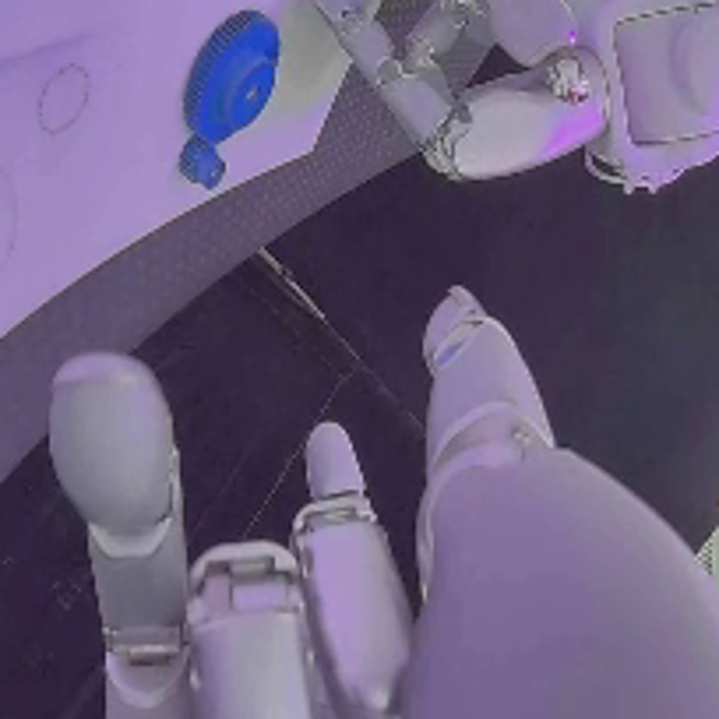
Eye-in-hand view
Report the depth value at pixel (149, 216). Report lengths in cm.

roughly 27.3cm

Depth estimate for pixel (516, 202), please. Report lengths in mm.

roughly 913mm

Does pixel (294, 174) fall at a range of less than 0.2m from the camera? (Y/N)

N

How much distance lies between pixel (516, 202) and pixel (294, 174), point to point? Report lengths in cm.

roughly 61.6cm

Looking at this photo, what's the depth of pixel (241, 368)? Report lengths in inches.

roughly 33.7in

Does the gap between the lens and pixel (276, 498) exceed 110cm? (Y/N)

N

